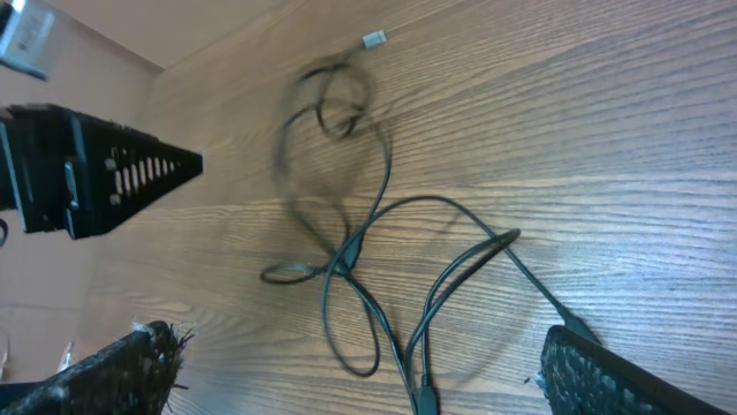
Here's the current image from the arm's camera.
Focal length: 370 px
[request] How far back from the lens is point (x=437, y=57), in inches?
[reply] 16.1 in.
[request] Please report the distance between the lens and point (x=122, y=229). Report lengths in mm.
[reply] 820 mm.
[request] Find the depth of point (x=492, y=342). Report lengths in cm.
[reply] 29.5 cm.
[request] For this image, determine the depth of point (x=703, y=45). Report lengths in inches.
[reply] 10.4 in.
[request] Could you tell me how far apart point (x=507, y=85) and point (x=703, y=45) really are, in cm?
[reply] 13.6 cm.
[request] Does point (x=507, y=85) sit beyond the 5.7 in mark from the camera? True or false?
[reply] True.
